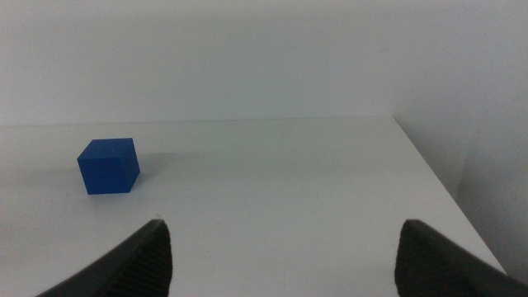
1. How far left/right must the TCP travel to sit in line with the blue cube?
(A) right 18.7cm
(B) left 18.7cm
B
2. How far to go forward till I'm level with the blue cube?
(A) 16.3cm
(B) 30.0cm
B
